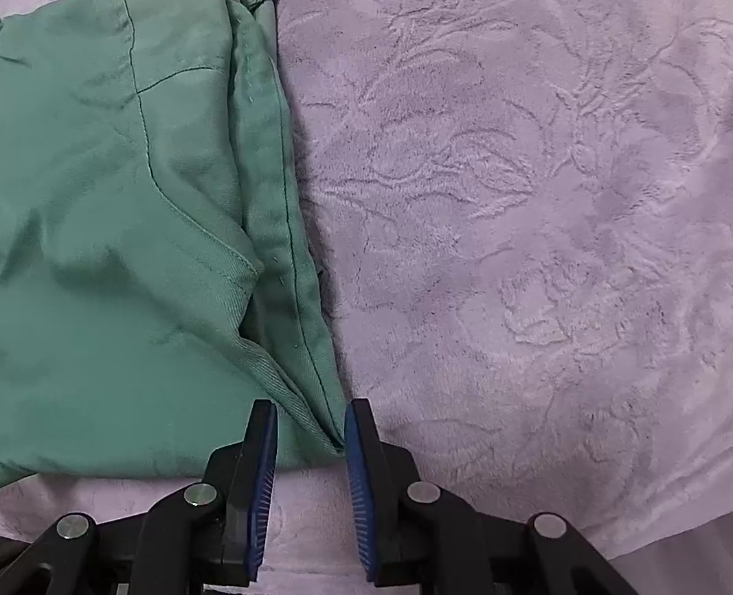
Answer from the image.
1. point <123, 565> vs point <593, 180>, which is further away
point <593, 180>
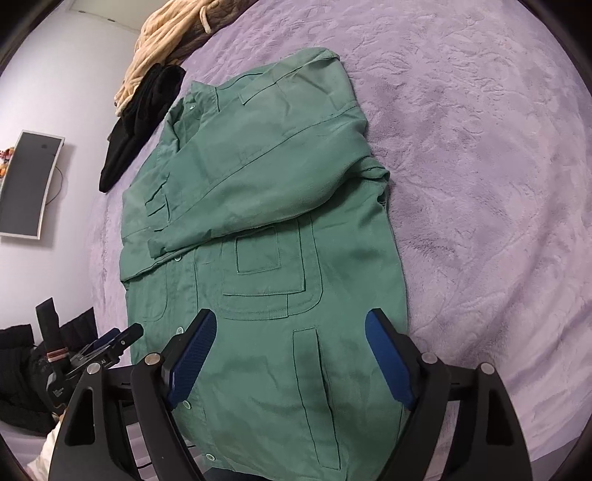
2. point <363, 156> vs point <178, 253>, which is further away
point <178, 253>
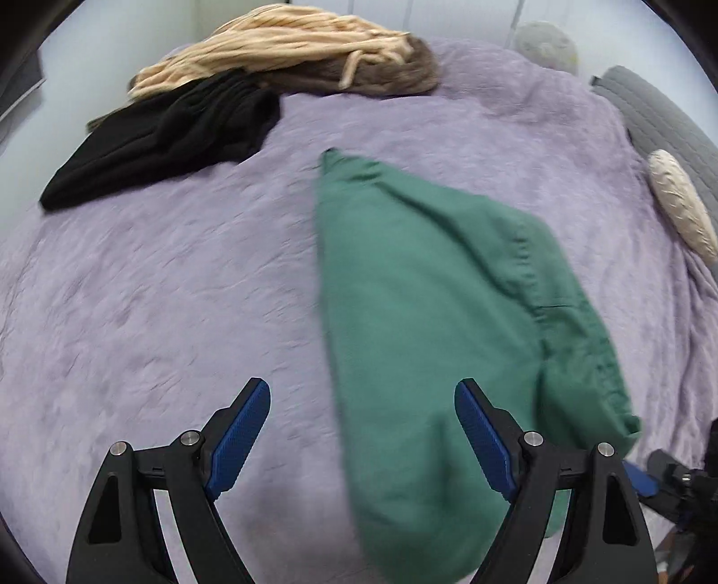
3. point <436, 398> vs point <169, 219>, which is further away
point <169, 219>
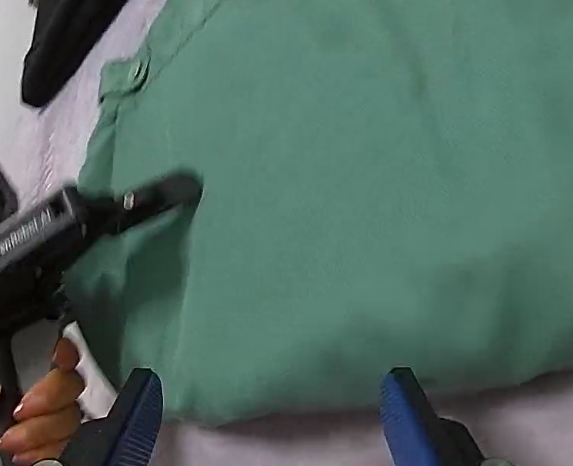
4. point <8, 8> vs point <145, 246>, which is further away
point <8, 8>
